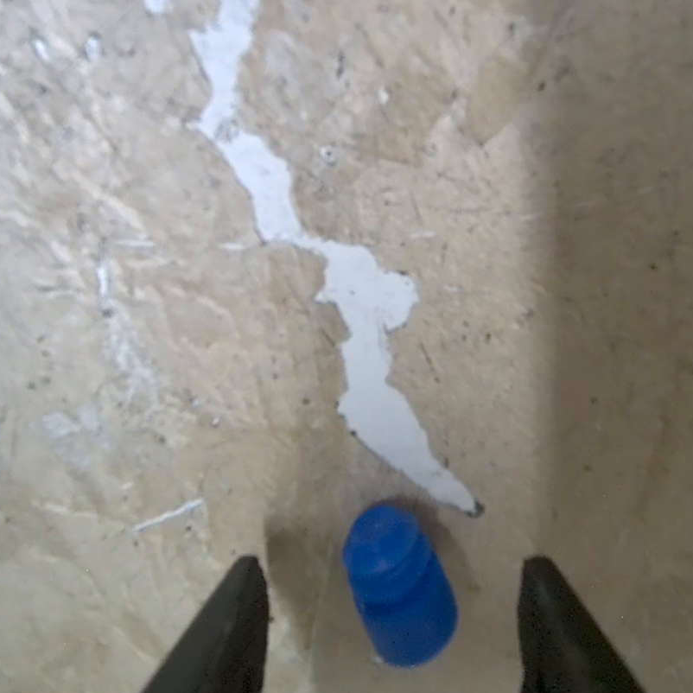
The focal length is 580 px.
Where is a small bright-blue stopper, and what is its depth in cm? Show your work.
Pixel: (398, 588)
Edges: (354, 603), (442, 566)
Apparent span = √((442 - 354)² + (603 - 566)²) = 95 px
Real span ≈ 1.5 cm
Depth = focal length · real span / apparent span = 580 · 1.5 / 95 = 9.2 cm
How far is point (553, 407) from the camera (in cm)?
9.7
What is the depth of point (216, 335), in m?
0.087
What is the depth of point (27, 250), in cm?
8.0
